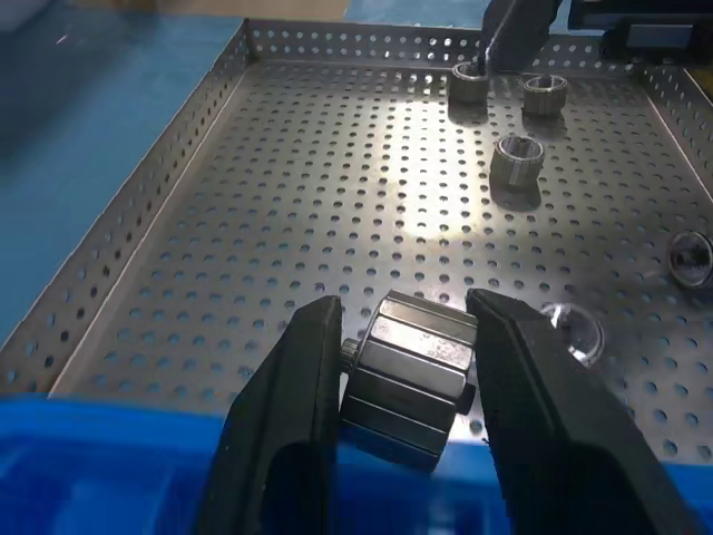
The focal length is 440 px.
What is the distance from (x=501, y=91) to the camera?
16.21 inches

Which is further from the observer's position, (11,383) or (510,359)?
(11,383)

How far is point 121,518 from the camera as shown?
0.17 m

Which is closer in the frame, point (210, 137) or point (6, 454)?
point (6, 454)

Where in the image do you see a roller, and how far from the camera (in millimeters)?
(407, 372), 90 millimeters

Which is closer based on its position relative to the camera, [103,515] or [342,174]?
[103,515]

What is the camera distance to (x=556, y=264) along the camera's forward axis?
277 millimetres

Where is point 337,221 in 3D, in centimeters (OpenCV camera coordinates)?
(-1.5, -3.5, 30.9)

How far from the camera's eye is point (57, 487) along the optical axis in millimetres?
173

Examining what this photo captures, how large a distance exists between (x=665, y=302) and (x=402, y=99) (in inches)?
10.64

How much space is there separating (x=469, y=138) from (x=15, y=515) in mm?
360

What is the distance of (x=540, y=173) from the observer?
335 millimetres

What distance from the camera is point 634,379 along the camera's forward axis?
8.87 inches

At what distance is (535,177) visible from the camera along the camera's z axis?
0.32 m

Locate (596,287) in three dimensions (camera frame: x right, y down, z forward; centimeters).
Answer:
(14.4, 1.0, 26.5)

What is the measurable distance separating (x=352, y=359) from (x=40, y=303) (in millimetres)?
208

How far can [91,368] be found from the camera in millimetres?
239

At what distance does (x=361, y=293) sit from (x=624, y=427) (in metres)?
0.20
